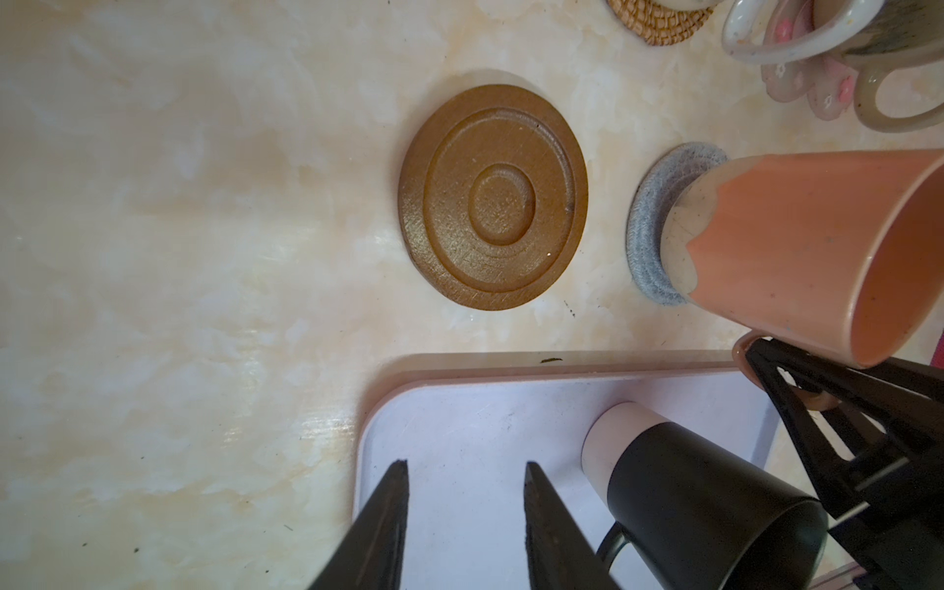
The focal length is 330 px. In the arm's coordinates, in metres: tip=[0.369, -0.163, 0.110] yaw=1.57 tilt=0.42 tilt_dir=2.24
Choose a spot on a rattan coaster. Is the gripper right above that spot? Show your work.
Rattan coaster: pixel (659, 20)
Going straight down, the gripper lands at: (403, 349)
Gap right in the picture ~ 0.154 m
Gap up in the picture ~ 0.172 m
Picture right, in the arm's axes = (cos(yaw), sin(yaw)) = (cos(1.57), sin(1.57)) = (0.001, 1.000)
Picture up, in the arm's axes = (-sin(yaw), cos(yaw)) = (-1.000, 0.001)
Move = gap right * picture right + gap up * picture up = 0.154 * (0.001, 1.000) + 0.172 * (-1.000, 0.001) = (-0.172, 0.154) m
Target = tip + move = (0.369, -0.163) + (-0.172, 0.154) = (0.197, -0.009) m
Distance to move = sqrt((-0.172)**2 + 0.154**2) = 0.231 m
Lined up (within 0.02 m)? 0.231 >= 0.02, so no
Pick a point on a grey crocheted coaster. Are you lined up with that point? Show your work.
Grey crocheted coaster: pixel (649, 230)
Going straight down, the gripper lands at: (403, 349)
Gap right in the picture ~ 0.164 m
Gap up in the picture ~ 0.059 m
Picture right, in the arm's axes = (cos(yaw), sin(yaw)) = (cos(1.57), sin(1.57)) = (0.001, 1.000)
Picture up, in the arm's axes = (-sin(yaw), cos(yaw)) = (-1.000, 0.001)
Move = gap right * picture right + gap up * picture up = 0.164 * (0.001, 1.000) + 0.059 * (-1.000, 0.001) = (-0.059, 0.164) m
Target = tip + move = (0.369, -0.163) + (-0.059, 0.164) = (0.310, 0.001) m
Distance to move = sqrt((-0.059)**2 + 0.164**2) = 0.174 m
Lined up (within 0.02 m)? 0.174 >= 0.02, so no
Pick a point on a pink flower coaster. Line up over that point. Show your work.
Pink flower coaster: pixel (827, 97)
Going straight down, the gripper lands at: (403, 349)
Gap right in the picture ~ 0.339 m
Gap up in the picture ~ 0.153 m
Picture right, in the arm's axes = (cos(yaw), sin(yaw)) = (cos(1.57), sin(1.57)) = (0.001, 1.000)
Picture up, in the arm's axes = (-sin(yaw), cos(yaw)) = (-1.000, 0.001)
Move = gap right * picture right + gap up * picture up = 0.339 * (0.001, 1.000) + 0.153 * (-1.000, 0.001) = (-0.153, 0.339) m
Target = tip + move = (0.369, -0.163) + (-0.153, 0.339) = (0.216, 0.176) m
Distance to move = sqrt((-0.153)**2 + 0.339**2) = 0.372 m
Lined up before the move (within 0.02 m)? 0.372 >= 0.02, so no
